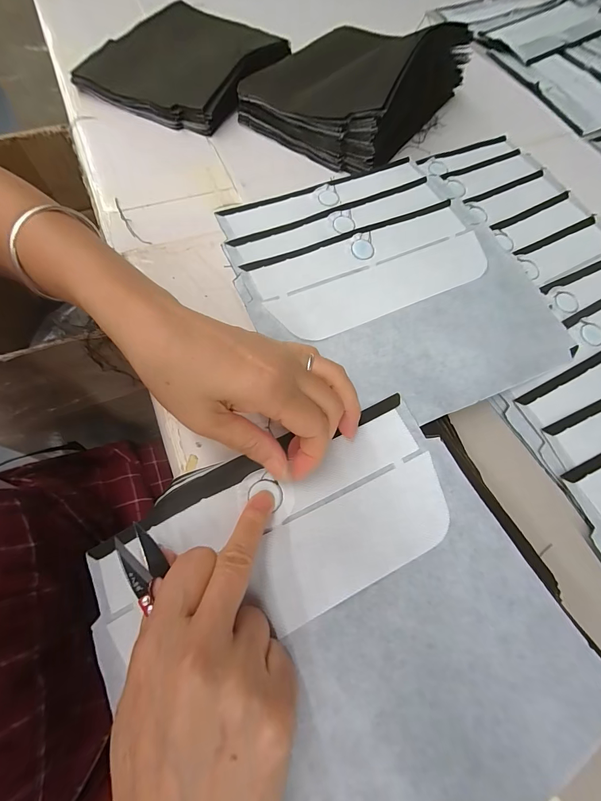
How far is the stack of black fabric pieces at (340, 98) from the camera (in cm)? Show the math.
Edge pixels: (237, 91), (459, 85)
Actual span ≈ 28.5 cm
Span in the image = √((459 − 237)² + (91 − 85)²) = 222 px
Focal length ≈ 340 px
Distance = focal length × actual span ÷ span in the image = 340 × 28.5 ÷ 222 = 43.6 cm
